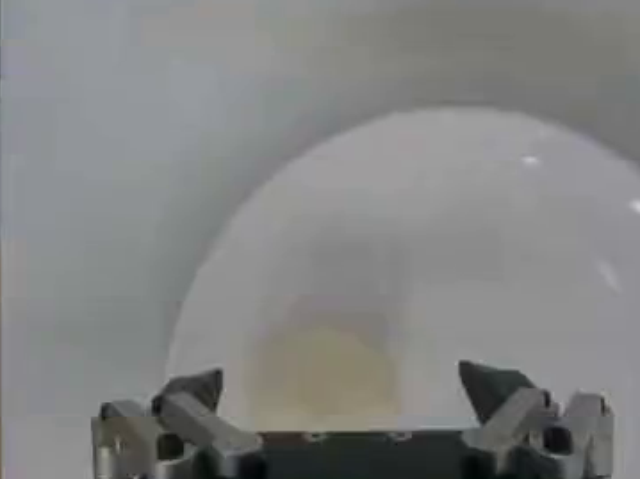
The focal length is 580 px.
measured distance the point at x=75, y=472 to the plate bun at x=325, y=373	15 centimeters
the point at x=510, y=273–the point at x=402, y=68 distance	13 centimeters
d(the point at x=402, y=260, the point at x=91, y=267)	17 centimeters
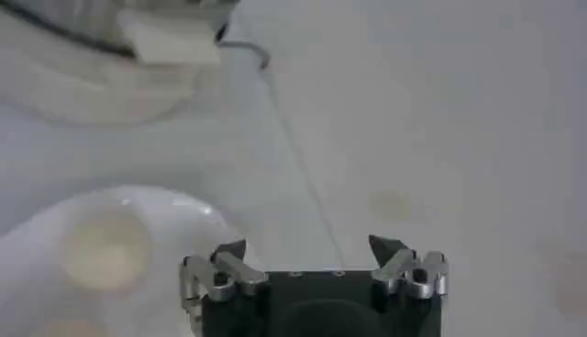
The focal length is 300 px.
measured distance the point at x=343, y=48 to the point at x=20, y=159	46 centimeters
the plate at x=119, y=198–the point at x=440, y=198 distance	41 centimeters
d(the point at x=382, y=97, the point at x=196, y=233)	33 centimeters
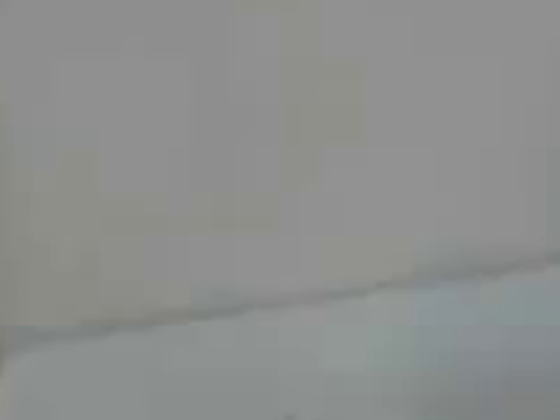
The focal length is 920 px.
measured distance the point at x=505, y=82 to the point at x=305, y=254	19 centimeters
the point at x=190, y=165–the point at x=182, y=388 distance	17 centimeters
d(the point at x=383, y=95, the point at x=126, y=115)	18 centimeters
